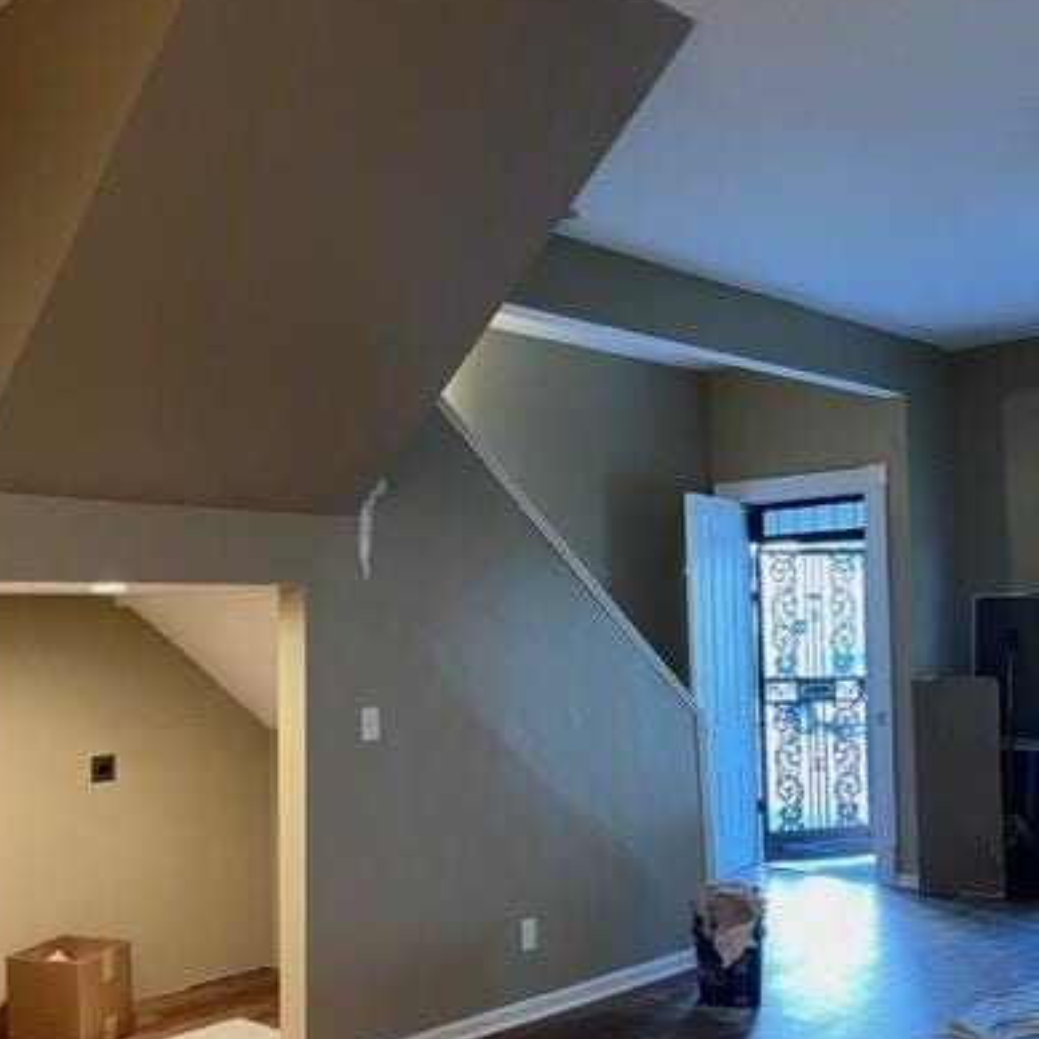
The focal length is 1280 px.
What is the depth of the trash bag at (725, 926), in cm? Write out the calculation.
Endpoints: (725, 881), (725, 969)
Actual size: about 33.0 cm
Apparent size = 969 - 881 = 88 px
Depth = focal length * actual size / apparent size = 1280 * 33.0 / 88 = 480.0 cm
